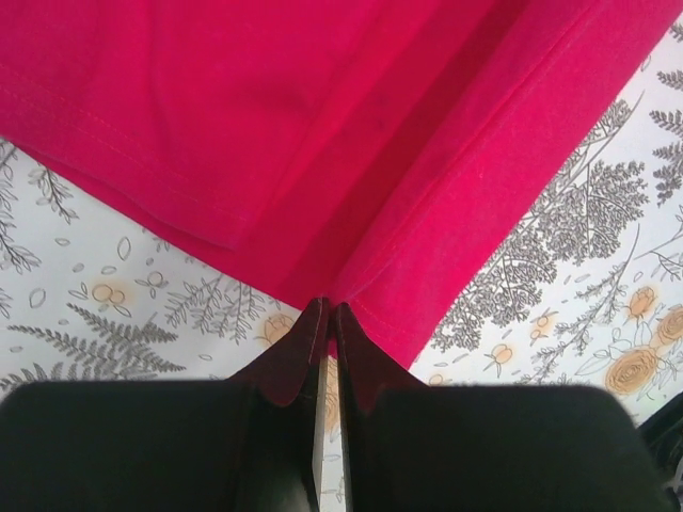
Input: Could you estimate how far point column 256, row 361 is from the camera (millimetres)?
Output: around 90 millimetres
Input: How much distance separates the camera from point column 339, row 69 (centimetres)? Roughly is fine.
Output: around 17 centimetres
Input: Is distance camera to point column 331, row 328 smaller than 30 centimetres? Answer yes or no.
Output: yes
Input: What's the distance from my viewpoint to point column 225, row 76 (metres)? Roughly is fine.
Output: around 0.16 metres
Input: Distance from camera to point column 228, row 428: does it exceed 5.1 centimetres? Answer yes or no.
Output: no
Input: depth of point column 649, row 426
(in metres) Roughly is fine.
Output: around 0.31 metres
